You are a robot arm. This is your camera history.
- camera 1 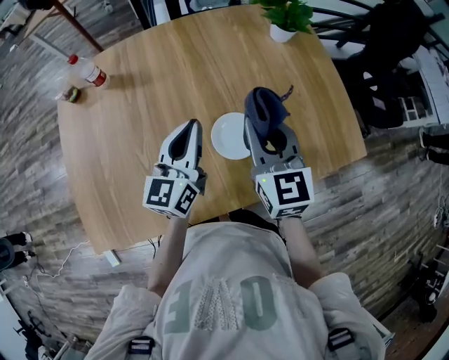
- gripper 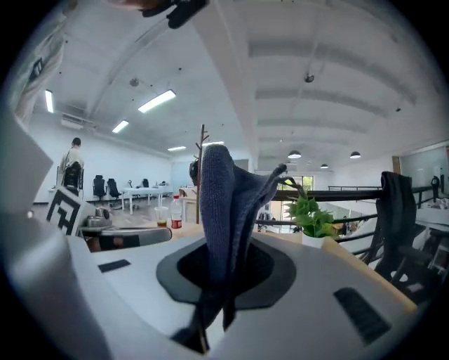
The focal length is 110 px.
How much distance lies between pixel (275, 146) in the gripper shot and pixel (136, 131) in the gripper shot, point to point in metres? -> 7.08 m.
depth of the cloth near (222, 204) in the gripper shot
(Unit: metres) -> 0.07 m.
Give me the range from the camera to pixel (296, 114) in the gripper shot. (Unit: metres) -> 3.02 m.
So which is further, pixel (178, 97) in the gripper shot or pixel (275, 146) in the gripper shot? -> Pixel (275, 146) in the gripper shot.
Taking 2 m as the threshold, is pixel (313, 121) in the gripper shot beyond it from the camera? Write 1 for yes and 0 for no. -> 1
